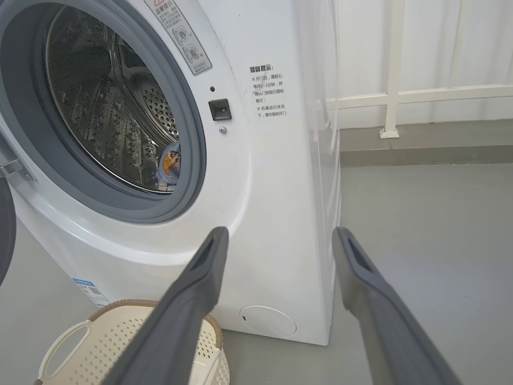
Suppose the robot wants the washing machine at [140, 105] to leave its view as fast as possible. Should it rotate the camera right or left?
=> right
To push the washing machine at [140, 105] off the farther of the photo's left and right edges, which side of it do I poke, right or left?
=> left
